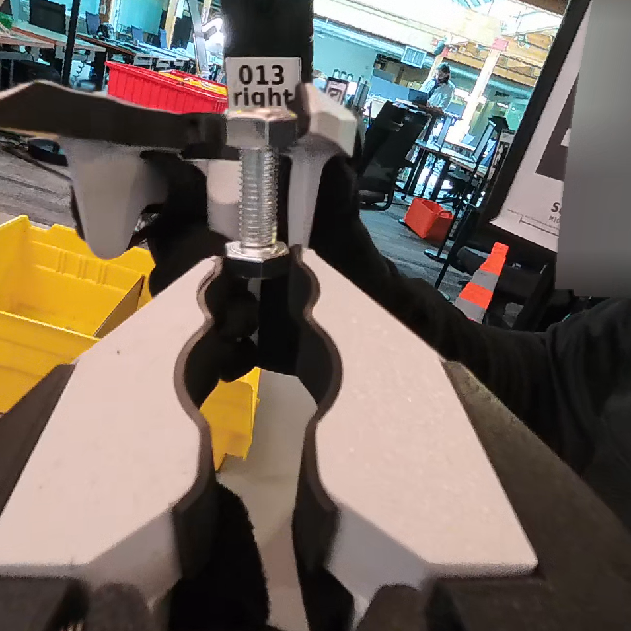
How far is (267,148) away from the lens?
0.402ft

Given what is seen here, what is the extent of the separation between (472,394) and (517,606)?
35 mm

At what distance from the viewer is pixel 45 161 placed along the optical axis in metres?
3.590

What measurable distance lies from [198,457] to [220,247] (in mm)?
175

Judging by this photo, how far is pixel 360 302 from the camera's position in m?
0.112

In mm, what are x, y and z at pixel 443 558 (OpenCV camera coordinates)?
(15, 29, 65)

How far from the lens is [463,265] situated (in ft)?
10.364

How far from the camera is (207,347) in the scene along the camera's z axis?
100 mm

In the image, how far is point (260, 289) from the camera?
22.9 cm

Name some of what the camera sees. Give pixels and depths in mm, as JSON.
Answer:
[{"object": "nut", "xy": [256, 252], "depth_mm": 134}]

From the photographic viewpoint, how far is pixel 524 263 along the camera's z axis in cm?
276.1

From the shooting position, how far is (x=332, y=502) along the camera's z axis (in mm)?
71

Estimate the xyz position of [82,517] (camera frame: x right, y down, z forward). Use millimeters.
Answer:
(-30, 26, 65)
